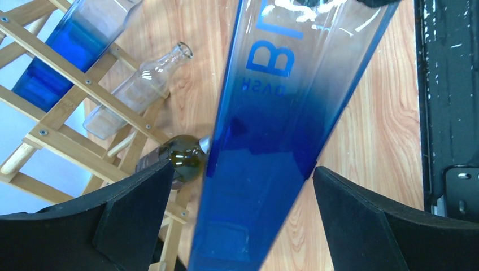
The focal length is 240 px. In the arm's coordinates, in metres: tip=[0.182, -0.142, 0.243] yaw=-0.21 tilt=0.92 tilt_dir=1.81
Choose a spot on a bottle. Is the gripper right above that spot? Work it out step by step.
Bottle: at (183, 149)
Spot straight below the gripper: (242, 168)
Error right in the image: about -0.170 m
Error up in the image: about -0.015 m, after correcting for the viewing angle (in raw pixels, the point is above the landing spot)
Image right, in the arm's axes = (cos(yaw), sin(yaw)) = (cos(-0.21), sin(-0.21)) = (0.978, -0.208)
Image up, in the arm's axes = (-sin(yaw), cos(yaw)) = (0.208, 0.978)
Move = error right * image right + error up * image up = -0.170 * (0.978, -0.208) + (-0.015) * (0.208, 0.978) = (-0.169, 0.021) m
Target = tip + move = (0.182, -0.142) + (-0.169, 0.021) = (0.013, -0.121) m
Length of the move = sqrt((-0.169)^2 + 0.021^2) = 0.170 m
Lined up (within 0.02 m)? 0.170 >= 0.02, so no
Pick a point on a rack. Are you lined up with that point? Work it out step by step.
Rack: at (52, 135)
Spot straight below the gripper: (242, 168)
Error right in the image: about -0.248 m
Error up in the image: about 0.007 m
Image right, in the arm's axes = (cos(yaw), sin(yaw)) = (cos(-0.21), sin(-0.21)) = (0.978, -0.208)
Image up, in the arm's axes = (-sin(yaw), cos(yaw)) = (0.208, 0.978)
Move = error right * image right + error up * image up = -0.248 * (0.978, -0.208) + 0.007 * (0.208, 0.978) = (-0.241, 0.058) m
Target = tip + move = (0.182, -0.142) + (-0.241, 0.058) = (-0.059, -0.084) m
Length of the move = sqrt((-0.241)^2 + 0.058^2) = 0.248 m
Lined up (within 0.02 m)? 0.248 >= 0.02, so no
